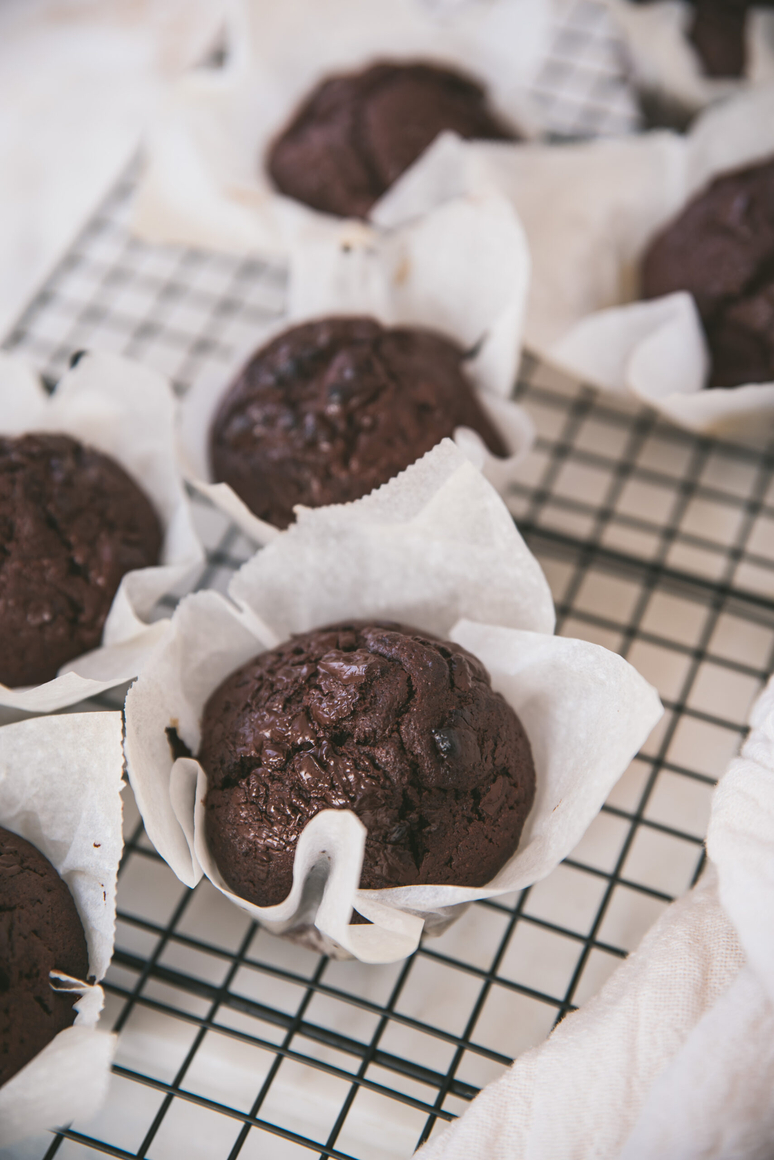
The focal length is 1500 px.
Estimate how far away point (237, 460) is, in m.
0.363
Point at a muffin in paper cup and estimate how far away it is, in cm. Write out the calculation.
Pixel: (436, 593)
Opposite edges: (144, 820), (552, 611)
Apparent span = sqrt((552 - 144)^2 + (820 - 611)^2) = 458 px
Real span: about 9.6 cm
Distance from the camera = focal length * real span / apparent span = 1500 * 9.6 / 458 = 31.4 cm
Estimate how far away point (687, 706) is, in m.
0.353
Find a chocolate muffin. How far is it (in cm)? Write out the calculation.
Pixel: (364, 760)
Opposite edges: (199, 755), (531, 762)
Apparent span = sqrt((531 - 199)^2 + (762 - 755)^2) = 332 px
Real span: about 6.7 cm
Distance from the camera = focal length * real span / apparent span = 1500 * 6.7 / 332 = 30.3 cm
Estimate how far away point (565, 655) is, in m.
0.308
